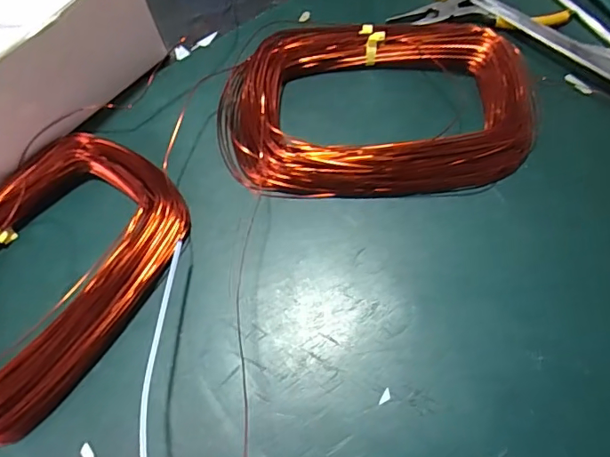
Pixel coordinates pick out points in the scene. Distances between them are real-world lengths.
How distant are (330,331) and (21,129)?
224 millimetres

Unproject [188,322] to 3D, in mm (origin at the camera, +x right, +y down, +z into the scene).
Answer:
(-65, 52, 278)

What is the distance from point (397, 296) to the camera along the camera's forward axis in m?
0.280

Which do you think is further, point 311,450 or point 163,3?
point 163,3

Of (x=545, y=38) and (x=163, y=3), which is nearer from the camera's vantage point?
(x=545, y=38)

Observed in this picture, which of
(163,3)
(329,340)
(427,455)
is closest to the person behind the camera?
(427,455)

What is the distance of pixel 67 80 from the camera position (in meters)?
0.304

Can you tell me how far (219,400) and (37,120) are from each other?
205mm

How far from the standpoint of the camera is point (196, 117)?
1.085ft

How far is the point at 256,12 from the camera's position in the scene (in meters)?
0.369

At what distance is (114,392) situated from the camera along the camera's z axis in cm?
26.5

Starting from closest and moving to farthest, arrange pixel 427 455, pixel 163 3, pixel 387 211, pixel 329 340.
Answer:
pixel 427 455
pixel 329 340
pixel 387 211
pixel 163 3

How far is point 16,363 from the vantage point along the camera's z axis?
258mm

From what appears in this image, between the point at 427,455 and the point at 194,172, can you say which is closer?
the point at 427,455

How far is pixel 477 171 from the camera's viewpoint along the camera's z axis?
294mm

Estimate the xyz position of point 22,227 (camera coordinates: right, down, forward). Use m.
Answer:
(-0.175, -0.001, 0.307)

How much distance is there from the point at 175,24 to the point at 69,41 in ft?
0.334

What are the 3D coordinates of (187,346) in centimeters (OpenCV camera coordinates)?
(-6.5, 6.5, 27.2)

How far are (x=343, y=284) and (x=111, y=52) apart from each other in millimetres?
203

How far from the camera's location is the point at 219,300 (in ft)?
0.927

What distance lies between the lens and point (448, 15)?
34.5 cm

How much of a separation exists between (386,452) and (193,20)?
1.042 feet

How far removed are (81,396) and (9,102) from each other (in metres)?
0.172
